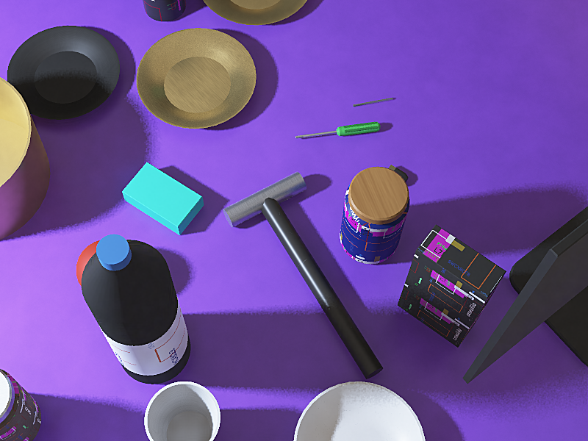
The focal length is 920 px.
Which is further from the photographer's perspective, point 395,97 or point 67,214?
point 395,97

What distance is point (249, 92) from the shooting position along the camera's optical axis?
125.7 centimetres

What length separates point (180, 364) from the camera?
43.04 inches

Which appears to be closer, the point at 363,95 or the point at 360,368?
the point at 360,368

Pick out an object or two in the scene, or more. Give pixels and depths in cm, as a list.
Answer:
- box (163, 198): 118.1 cm
- plate (195, 78): 128.6 cm

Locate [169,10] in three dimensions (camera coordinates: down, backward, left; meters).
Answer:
(-0.297, -1.303, 0.177)

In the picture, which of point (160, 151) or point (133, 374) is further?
point (160, 151)

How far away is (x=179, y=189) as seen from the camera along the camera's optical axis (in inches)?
46.72

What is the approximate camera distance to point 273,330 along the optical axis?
113.7 cm

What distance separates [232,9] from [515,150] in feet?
1.474

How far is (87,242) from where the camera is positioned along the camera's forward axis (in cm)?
118.3

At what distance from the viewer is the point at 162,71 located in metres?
1.286

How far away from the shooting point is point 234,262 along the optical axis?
3.851ft

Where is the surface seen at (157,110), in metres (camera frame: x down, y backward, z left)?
(-0.149, -1.246, 0.185)

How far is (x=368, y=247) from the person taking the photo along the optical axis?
3.679 ft

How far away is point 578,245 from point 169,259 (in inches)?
24.14

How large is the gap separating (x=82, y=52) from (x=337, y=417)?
624mm

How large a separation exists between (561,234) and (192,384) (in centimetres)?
51.4
